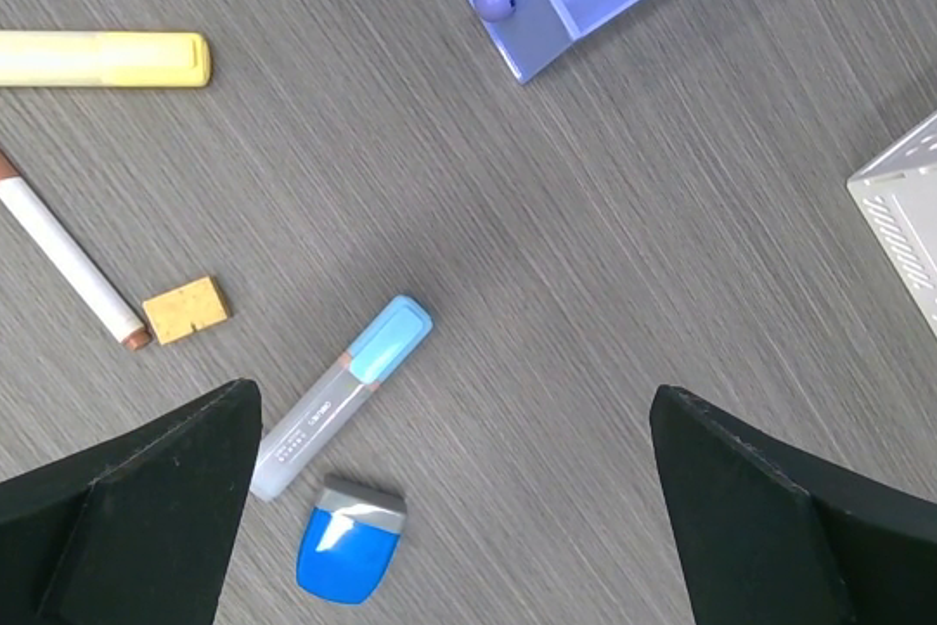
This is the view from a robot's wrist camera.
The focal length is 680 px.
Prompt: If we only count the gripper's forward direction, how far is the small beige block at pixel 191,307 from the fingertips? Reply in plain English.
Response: In the gripper's forward direction, the gap from the tips to the small beige block at pixel 191,307 measures 11.8 cm.

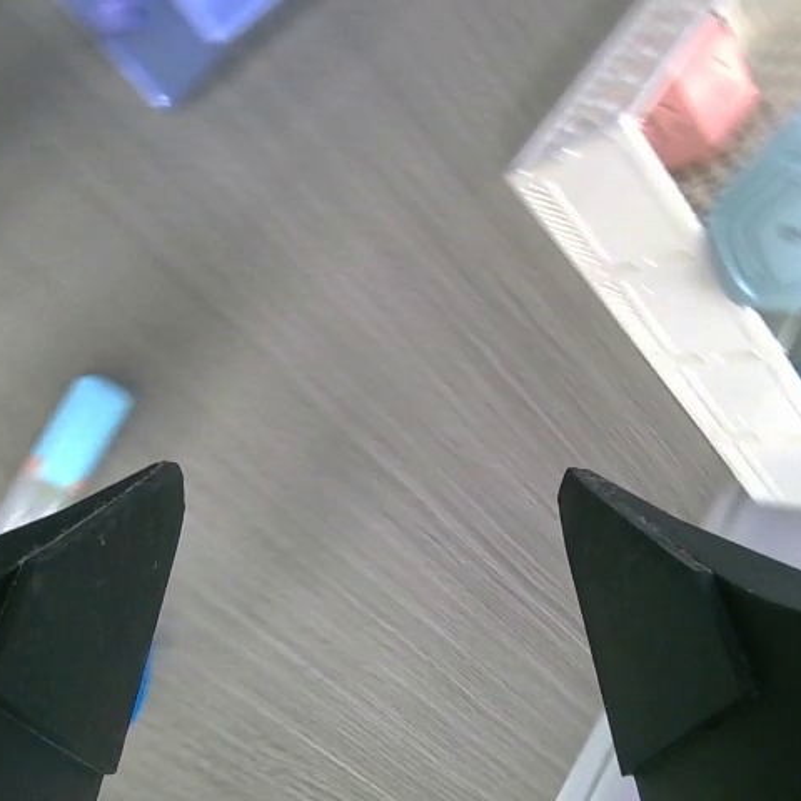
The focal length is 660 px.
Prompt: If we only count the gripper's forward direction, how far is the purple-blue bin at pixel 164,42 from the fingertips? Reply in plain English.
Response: In the gripper's forward direction, the gap from the tips to the purple-blue bin at pixel 164,42 measures 18.2 cm.

